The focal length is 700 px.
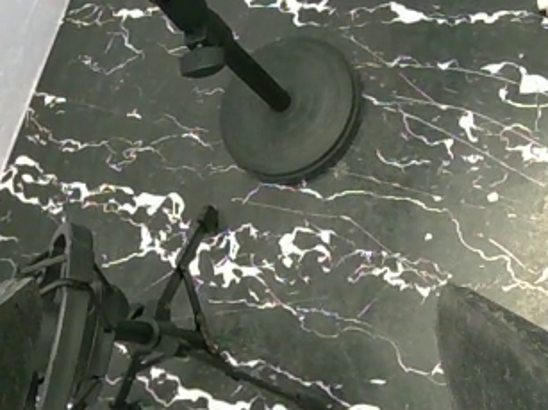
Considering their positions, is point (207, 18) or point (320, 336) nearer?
point (207, 18)

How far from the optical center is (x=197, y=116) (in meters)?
0.58

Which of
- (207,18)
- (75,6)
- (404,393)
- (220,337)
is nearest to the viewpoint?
(207,18)

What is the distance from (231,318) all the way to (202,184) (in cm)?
11.2

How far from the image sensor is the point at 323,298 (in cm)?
49.7

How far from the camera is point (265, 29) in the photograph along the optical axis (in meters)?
0.58

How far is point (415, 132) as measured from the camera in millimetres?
498

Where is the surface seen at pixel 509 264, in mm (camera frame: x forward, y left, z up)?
(449, -149, -38)

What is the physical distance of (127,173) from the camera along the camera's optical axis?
0.60 meters

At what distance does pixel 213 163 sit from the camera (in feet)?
1.86

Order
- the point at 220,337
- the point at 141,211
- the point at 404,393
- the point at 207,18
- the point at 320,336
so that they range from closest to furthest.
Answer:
the point at 207,18 < the point at 404,393 < the point at 320,336 < the point at 220,337 < the point at 141,211

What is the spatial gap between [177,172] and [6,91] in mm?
207

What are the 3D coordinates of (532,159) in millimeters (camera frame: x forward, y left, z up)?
(459, -167, 29)

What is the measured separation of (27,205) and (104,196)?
90mm

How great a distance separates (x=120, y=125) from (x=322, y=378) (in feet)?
0.95

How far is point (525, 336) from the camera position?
11.0 centimetres

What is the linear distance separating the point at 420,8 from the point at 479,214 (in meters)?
0.16

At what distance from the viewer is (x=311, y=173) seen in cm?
51.8

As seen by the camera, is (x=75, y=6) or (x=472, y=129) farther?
(x=75, y=6)

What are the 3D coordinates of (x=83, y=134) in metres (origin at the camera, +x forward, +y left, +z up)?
(0.634, 0.175, 0.064)

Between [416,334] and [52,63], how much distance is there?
1.432 ft

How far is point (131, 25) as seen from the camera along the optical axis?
642 mm

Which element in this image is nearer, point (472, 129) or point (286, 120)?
point (472, 129)
